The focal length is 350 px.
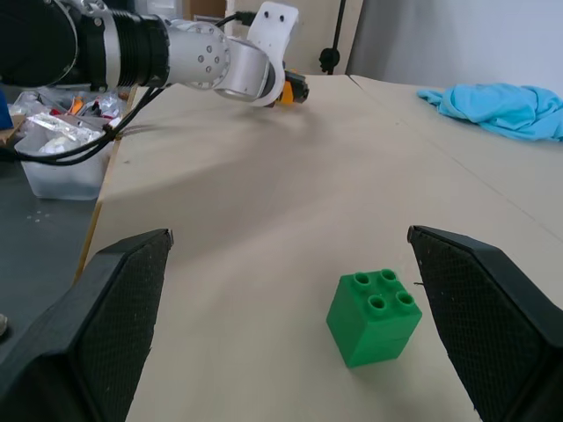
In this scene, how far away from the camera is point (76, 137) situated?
4.478ft

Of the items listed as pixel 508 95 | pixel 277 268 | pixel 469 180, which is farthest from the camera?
pixel 508 95

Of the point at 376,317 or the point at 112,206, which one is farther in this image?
the point at 112,206

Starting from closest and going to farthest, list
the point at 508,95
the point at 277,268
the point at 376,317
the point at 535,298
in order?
the point at 535,298 → the point at 376,317 → the point at 277,268 → the point at 508,95

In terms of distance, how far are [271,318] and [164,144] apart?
0.235 m

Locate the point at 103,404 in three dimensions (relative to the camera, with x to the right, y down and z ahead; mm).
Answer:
(-31, 35, 60)

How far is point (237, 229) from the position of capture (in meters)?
0.262

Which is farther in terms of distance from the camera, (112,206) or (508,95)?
(508,95)

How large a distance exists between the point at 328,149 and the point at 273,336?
27.0 centimetres

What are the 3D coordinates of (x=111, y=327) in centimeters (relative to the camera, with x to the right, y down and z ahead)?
(-3.1, 2.2, 6.4)

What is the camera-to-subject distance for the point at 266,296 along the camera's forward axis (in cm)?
21.2

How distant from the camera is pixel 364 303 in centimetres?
17.4

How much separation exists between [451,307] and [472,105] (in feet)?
1.993

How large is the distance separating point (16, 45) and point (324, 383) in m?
0.262

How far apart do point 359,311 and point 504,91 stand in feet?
1.921

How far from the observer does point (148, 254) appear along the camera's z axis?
0.275 ft

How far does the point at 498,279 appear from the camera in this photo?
0.068 m

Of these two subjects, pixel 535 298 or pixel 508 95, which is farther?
pixel 508 95

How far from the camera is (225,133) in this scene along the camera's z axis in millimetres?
405

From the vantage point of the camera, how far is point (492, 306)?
67 millimetres

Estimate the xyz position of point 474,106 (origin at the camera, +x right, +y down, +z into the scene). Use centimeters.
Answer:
(33.2, -17.2, 57.7)

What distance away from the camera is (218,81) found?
356mm

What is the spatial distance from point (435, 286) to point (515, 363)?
0.029 m
